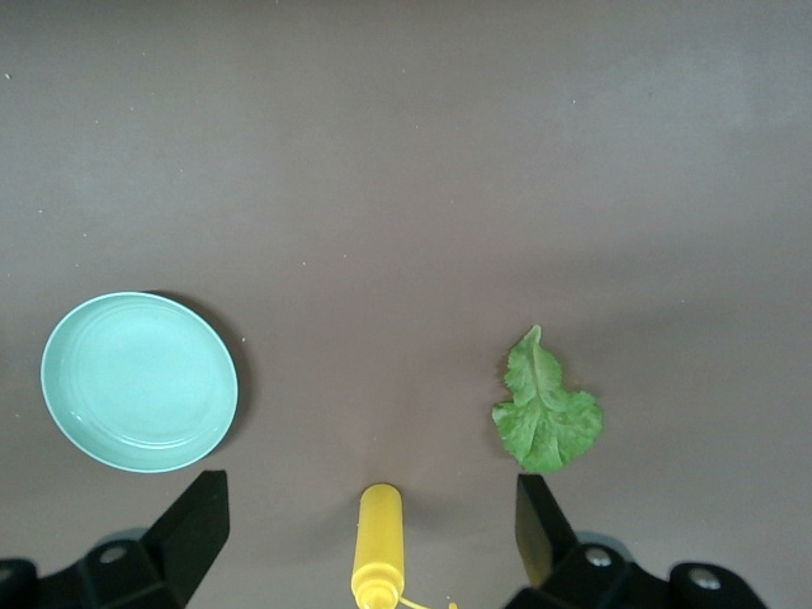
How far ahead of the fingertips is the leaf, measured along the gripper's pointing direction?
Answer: 37.5 cm.
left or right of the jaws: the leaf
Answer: Right.
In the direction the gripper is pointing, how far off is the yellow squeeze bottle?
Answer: 23.8 cm.
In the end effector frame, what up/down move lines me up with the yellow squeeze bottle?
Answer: 20.8 cm down.
